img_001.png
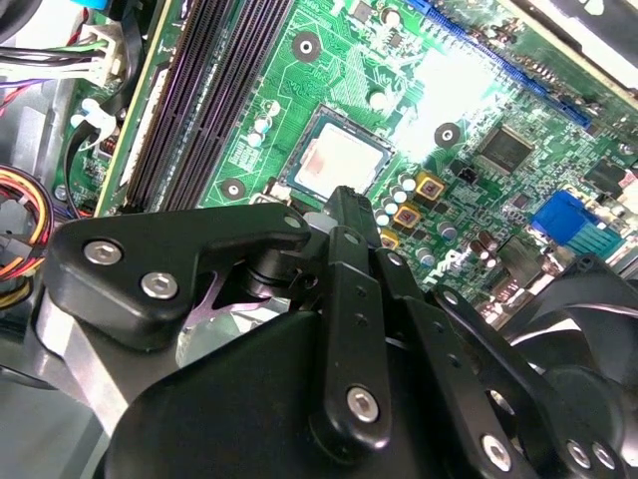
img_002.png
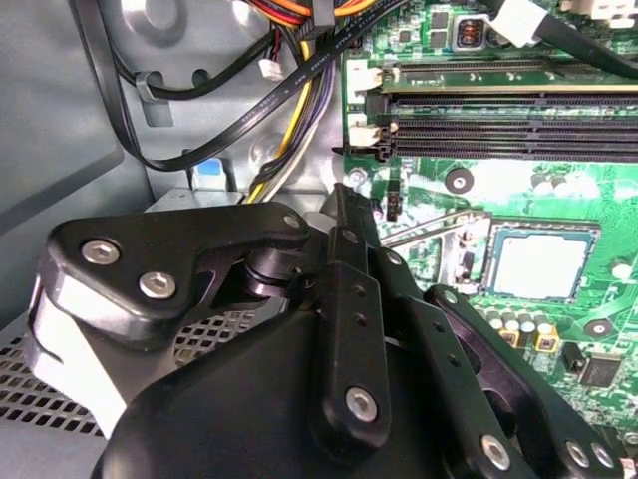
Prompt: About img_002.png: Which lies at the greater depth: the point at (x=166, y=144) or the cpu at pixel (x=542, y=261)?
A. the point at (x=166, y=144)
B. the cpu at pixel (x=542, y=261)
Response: A

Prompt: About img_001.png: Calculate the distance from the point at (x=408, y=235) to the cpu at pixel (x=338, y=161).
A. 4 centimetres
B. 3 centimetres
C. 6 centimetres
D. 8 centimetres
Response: C

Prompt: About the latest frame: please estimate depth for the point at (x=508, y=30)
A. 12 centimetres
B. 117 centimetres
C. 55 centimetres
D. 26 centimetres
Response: A

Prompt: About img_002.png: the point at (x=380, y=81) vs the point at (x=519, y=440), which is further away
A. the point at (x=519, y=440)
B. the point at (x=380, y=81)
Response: B

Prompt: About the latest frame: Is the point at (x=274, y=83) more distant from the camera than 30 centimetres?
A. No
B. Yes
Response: A

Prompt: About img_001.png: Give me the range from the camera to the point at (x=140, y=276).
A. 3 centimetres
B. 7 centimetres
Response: B

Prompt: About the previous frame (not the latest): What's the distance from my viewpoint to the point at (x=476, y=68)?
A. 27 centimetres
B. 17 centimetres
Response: B

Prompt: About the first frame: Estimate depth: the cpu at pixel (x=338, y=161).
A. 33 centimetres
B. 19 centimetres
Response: B

